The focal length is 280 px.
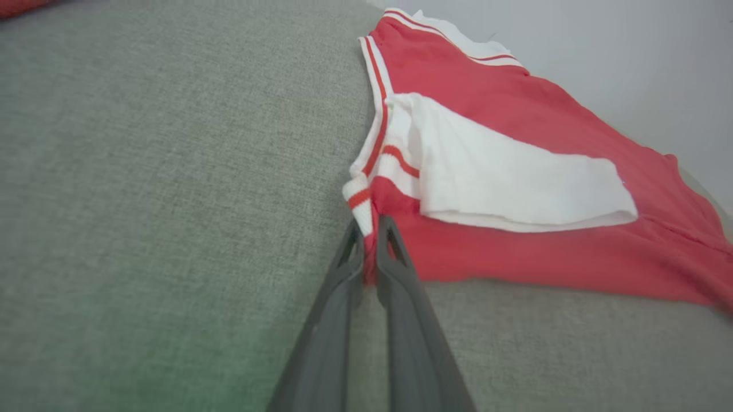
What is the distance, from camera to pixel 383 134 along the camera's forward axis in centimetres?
13.7

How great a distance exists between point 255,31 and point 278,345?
17.5 cm

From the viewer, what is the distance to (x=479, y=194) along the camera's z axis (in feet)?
0.403

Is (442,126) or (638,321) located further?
(638,321)

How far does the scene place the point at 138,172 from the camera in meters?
0.097

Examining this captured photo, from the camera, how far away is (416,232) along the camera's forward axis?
118 millimetres

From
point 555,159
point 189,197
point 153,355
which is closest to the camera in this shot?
point 153,355

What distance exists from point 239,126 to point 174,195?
1.67 inches

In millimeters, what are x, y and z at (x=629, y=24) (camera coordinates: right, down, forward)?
(452, -340, 444)

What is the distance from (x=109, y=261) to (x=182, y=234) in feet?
0.072

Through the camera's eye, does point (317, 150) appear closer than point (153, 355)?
No

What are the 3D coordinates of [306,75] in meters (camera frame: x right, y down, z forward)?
(-0.035, -0.082, 0.155)

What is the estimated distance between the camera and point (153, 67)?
121 millimetres

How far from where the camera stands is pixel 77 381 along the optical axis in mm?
69

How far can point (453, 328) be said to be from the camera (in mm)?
113

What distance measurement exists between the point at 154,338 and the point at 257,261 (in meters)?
0.037

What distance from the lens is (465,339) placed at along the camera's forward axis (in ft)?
0.370

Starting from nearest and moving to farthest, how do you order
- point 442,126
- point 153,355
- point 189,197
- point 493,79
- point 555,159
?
1. point 153,355
2. point 189,197
3. point 442,126
4. point 555,159
5. point 493,79

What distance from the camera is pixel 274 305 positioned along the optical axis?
3.72 inches

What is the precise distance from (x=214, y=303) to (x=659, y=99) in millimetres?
856

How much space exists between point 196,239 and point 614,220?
20.3 centimetres

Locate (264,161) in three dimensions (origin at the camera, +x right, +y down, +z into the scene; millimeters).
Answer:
(-44, -25, 118)
